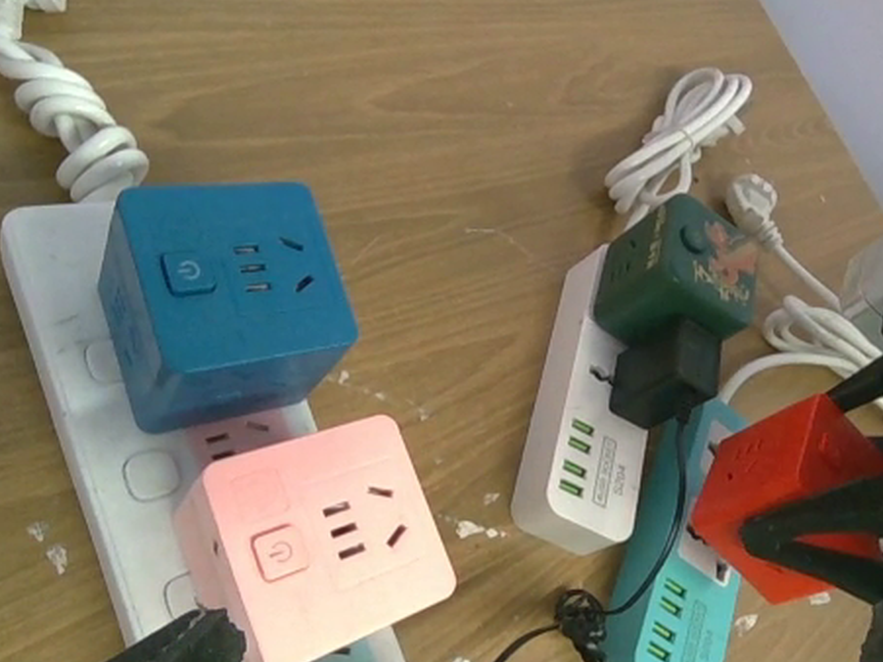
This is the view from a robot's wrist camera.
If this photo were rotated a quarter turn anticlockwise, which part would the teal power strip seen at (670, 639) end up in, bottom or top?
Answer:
top
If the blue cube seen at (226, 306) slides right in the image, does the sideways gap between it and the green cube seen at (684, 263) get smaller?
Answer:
yes
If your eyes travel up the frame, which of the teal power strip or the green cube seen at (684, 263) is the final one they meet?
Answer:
the green cube
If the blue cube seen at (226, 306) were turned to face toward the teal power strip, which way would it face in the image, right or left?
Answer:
right
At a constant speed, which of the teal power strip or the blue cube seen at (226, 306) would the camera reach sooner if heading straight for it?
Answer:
the blue cube
